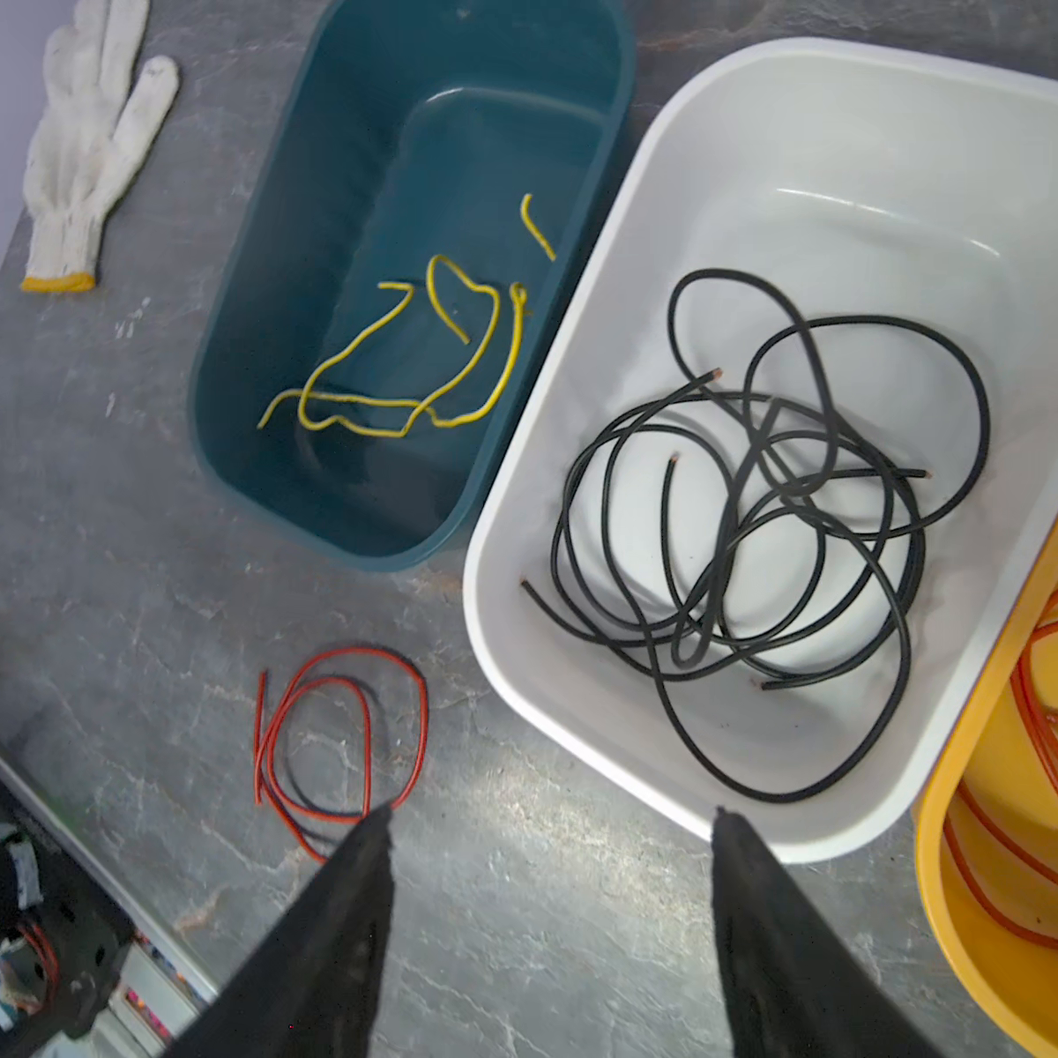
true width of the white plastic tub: 16.4 cm.
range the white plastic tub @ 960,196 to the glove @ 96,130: 53.2 cm.
